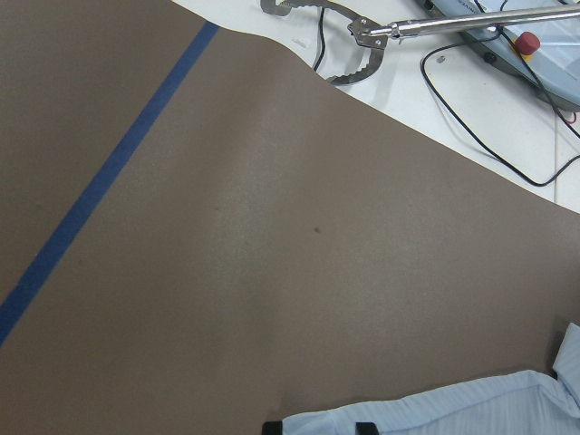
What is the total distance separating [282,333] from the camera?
0.224 m

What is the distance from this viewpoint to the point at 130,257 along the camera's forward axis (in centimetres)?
21.4

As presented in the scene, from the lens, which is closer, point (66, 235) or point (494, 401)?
point (66, 235)

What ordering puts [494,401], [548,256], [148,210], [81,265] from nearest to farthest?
[81,265] → [148,210] → [494,401] → [548,256]

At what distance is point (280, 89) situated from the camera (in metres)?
0.292

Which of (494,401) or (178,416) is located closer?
(178,416)

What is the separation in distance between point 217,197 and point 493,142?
0.394 m

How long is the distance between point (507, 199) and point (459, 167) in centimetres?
4.4

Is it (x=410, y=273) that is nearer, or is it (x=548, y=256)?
(x=410, y=273)

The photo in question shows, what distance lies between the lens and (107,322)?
199 millimetres

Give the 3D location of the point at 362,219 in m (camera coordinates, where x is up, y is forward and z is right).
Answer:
(0.000, 0.270, 0.046)

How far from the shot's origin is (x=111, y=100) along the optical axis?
24.8 cm

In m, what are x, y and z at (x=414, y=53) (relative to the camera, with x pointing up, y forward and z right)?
(0.207, 0.525, 0.155)

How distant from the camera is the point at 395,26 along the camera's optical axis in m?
0.477

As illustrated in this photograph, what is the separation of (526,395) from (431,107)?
33.9cm

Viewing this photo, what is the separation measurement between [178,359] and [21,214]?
0.344 ft

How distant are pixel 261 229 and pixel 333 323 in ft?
0.219

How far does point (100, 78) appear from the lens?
9.87 inches

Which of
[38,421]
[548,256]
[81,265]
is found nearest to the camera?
[38,421]

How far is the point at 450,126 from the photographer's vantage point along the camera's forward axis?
0.493 m

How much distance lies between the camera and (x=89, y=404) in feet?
0.602

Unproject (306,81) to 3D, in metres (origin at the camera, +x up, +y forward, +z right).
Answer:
(0.100, 0.302, 0.012)

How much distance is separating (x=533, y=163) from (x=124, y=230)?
487mm
